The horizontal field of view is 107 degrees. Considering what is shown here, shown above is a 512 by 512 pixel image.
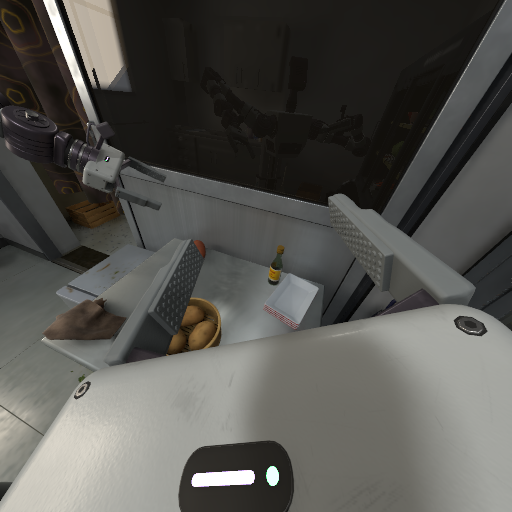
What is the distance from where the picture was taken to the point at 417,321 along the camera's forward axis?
0.04 meters

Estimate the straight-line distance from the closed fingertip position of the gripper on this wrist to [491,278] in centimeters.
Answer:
56.4

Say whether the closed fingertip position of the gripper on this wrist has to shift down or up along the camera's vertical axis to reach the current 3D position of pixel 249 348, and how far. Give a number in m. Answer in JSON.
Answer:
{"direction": "down", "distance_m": 0.042}

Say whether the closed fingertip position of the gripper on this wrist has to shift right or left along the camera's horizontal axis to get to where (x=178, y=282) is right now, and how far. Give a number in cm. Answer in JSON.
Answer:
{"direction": "left", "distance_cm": 5.1}

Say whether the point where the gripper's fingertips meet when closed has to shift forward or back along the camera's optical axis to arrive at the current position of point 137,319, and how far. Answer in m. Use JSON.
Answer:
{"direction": "back", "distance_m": 0.057}

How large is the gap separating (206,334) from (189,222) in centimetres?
58.5

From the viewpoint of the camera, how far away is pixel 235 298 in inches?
29.16

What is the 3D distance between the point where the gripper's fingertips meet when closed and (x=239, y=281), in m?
0.68

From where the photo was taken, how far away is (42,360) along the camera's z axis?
1202 mm

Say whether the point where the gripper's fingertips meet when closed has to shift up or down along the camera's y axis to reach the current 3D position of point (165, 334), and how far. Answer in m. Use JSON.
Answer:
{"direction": "down", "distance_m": 0.060}

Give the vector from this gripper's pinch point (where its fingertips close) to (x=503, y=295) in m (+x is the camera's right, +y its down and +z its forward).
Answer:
(0.490, 0.097, 0.229)

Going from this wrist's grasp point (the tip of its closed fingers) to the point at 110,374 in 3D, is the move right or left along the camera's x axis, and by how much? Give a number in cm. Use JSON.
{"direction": "left", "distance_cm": 4.5}

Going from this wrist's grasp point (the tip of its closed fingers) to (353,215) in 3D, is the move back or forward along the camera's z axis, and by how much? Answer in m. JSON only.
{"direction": "back", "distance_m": 0.043}

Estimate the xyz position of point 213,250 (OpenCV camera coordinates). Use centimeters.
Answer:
(-21.6, -2.8, 95.6)

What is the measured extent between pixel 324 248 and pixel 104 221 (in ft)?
9.17

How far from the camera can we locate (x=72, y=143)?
1.250 feet

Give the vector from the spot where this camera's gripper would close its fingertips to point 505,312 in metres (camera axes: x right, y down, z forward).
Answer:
(0.474, 0.127, 0.215)

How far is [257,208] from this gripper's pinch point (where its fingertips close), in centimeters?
63.6

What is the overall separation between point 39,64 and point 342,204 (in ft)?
5.88

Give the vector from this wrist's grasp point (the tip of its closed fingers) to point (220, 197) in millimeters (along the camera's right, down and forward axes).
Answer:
(-151, -225, 639)
